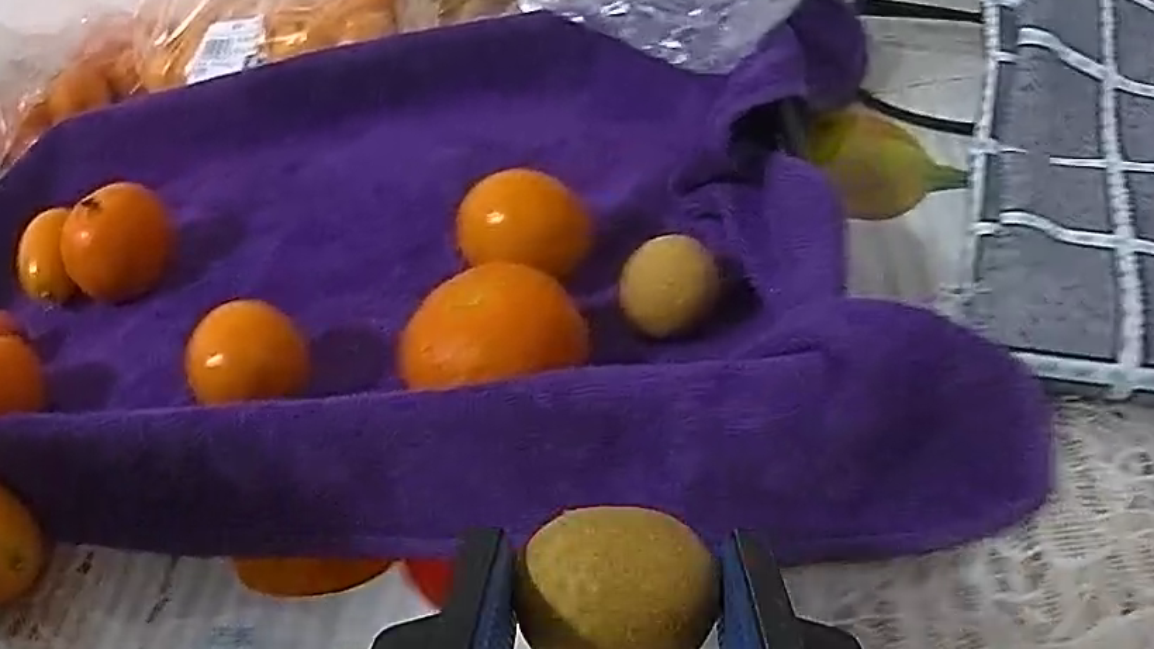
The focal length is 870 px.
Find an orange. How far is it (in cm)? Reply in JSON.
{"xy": [501, 320], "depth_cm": 18.1}
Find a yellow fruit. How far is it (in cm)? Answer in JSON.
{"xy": [618, 586], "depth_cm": 10.9}
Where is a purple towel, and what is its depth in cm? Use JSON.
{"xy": [822, 421], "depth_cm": 14.5}
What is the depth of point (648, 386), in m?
0.150
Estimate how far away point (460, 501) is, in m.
0.166
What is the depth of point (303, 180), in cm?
31.1
